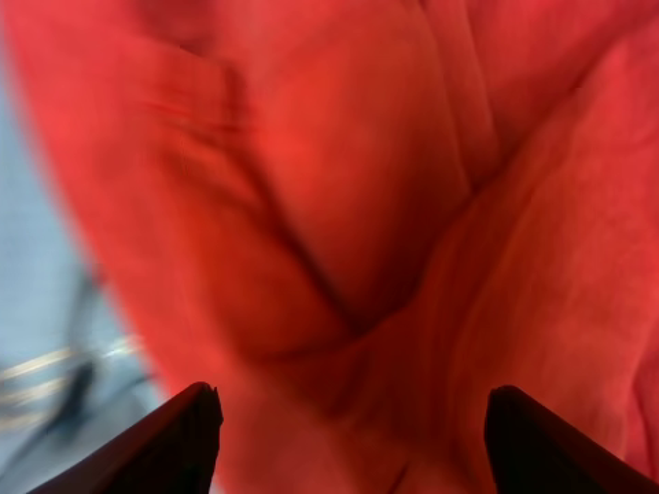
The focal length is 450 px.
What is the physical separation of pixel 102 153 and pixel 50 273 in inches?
2.00

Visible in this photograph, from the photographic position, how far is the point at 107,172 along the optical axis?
0.154m

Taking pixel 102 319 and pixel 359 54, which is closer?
pixel 359 54

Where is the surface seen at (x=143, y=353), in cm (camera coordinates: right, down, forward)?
(-6.8, 3.9, 16.7)

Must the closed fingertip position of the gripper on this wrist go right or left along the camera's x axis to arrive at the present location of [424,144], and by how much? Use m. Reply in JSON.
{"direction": "right", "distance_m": 0.026}

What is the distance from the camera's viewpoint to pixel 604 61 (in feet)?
0.421

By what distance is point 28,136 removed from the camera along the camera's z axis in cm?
15.8

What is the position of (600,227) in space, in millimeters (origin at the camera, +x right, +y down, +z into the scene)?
(85, -6, 134)

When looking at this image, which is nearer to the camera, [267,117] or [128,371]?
[267,117]

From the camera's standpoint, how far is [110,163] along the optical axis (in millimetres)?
153

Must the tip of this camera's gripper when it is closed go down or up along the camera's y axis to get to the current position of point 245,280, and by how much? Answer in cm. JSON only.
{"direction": "up", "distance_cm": 2.3}

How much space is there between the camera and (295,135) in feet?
0.479

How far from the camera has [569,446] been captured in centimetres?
6.3

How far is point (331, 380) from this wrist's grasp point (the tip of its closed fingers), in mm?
64

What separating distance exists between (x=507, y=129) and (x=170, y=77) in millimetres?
112

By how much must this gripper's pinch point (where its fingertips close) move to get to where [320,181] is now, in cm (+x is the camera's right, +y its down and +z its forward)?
(-0.7, -5.6, 5.1)

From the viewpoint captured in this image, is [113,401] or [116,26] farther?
[113,401]

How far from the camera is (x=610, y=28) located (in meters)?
0.125

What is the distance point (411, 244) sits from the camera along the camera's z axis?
150mm

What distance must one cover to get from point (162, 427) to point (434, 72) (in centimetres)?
12.3

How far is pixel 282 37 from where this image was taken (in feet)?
0.475

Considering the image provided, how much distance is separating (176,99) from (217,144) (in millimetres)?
20

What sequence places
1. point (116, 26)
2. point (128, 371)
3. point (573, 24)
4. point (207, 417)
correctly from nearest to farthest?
point (207, 417) < point (573, 24) < point (116, 26) < point (128, 371)

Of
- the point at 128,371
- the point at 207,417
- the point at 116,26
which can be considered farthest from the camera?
the point at 128,371

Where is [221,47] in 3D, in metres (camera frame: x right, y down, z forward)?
(-0.036, -0.066, 0.149)

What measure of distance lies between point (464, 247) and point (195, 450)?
0.100 meters
